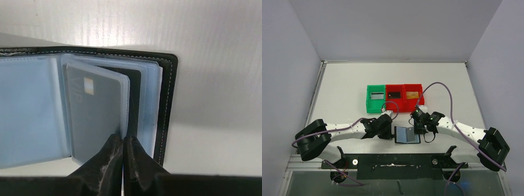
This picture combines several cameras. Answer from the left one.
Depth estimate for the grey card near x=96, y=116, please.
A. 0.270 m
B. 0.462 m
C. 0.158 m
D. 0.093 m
C. 0.158 m
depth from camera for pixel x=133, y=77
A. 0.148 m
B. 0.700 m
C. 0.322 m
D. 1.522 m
A. 0.148 m
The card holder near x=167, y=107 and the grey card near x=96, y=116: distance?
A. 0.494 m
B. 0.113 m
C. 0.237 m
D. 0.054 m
D. 0.054 m
